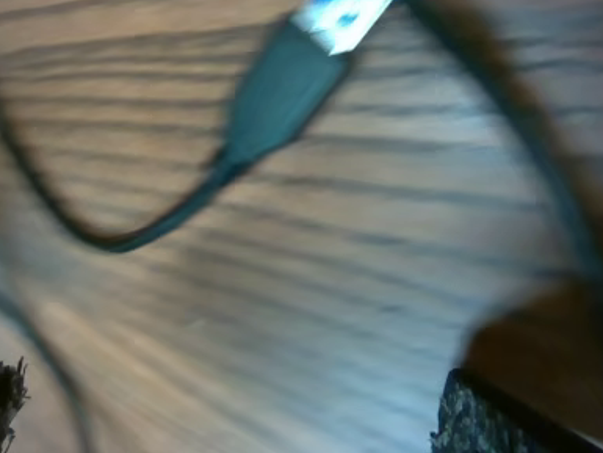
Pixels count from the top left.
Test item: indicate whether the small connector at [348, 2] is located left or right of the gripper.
Easy: right.
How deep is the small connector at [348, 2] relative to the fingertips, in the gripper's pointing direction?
Around 2.9 centimeters to go.
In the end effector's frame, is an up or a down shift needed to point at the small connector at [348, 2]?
Shift up.
